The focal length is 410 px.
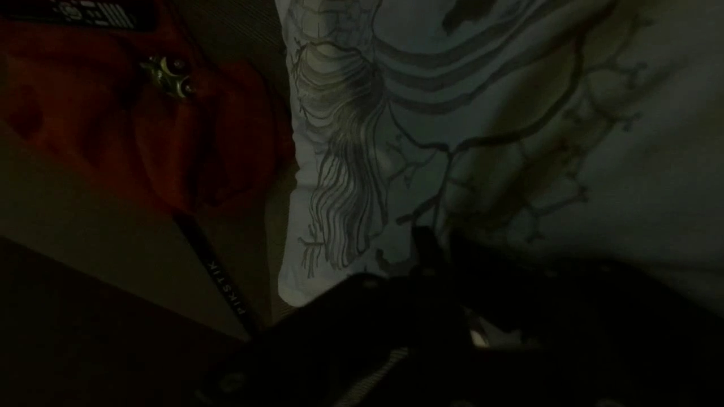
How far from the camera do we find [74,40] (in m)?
0.587

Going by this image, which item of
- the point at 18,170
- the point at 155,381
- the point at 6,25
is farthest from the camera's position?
the point at 155,381

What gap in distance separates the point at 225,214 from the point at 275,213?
10.8 cm

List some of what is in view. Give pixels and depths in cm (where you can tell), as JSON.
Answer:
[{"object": "red cloth", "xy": [215, 135], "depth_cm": 67.9}, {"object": "black PIKSTIK stick", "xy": [218, 274], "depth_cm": 83.4}, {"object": "remote", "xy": [80, 12]}]

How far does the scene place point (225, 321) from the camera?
89.4 cm

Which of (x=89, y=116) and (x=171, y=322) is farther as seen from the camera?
(x=171, y=322)

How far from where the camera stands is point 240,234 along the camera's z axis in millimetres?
833

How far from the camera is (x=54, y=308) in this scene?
834 millimetres

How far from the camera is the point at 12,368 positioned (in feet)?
2.653

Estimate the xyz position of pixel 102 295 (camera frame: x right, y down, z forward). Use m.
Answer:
(-0.542, 0.185, 0.862)

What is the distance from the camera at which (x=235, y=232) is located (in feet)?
2.725

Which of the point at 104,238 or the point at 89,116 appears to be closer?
the point at 89,116

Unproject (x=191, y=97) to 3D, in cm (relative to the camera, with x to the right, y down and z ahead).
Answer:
(-26.5, -16.7, 63.8)

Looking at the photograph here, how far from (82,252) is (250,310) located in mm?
344

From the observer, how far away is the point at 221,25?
0.584m

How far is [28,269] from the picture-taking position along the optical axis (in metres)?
0.811

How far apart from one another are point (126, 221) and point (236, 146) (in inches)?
11.28

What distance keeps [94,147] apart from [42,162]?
0.502 feet
